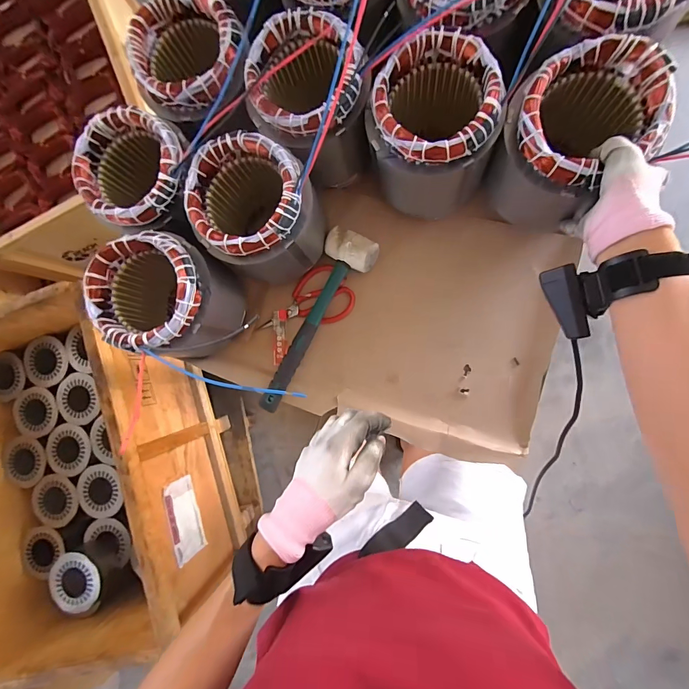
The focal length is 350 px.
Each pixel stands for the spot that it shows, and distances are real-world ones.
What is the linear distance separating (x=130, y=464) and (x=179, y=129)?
0.68m

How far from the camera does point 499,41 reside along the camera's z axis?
41.2cm

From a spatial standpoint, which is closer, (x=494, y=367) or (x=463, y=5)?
(x=463, y=5)

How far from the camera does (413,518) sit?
0.46 meters

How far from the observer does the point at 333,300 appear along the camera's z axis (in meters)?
0.54

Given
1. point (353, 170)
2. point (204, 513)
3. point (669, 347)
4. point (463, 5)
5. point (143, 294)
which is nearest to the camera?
point (669, 347)

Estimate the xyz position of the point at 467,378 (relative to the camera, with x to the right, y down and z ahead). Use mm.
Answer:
(175, 49, 503)

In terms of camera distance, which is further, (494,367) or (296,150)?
(494,367)

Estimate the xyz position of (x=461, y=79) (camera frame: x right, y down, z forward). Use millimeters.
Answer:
(134, -304, 408)

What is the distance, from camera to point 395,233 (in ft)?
1.73

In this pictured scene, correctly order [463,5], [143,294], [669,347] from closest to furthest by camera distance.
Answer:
[669,347], [463,5], [143,294]

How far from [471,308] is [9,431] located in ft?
4.34

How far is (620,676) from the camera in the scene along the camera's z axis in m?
0.97

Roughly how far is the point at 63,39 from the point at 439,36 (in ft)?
4.13

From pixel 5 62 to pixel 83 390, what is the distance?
38.89 inches

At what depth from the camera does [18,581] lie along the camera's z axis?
0.92m

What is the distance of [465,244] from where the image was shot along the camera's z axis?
49.5 centimetres

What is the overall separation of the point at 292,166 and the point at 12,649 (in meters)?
1.28

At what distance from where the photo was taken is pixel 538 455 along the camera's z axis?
3.908 ft

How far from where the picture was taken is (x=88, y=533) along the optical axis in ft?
3.17

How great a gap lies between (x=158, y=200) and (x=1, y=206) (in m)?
1.04

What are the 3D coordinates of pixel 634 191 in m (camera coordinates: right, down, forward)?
(0.241, -0.127, 0.294)

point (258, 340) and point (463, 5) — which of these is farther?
point (258, 340)
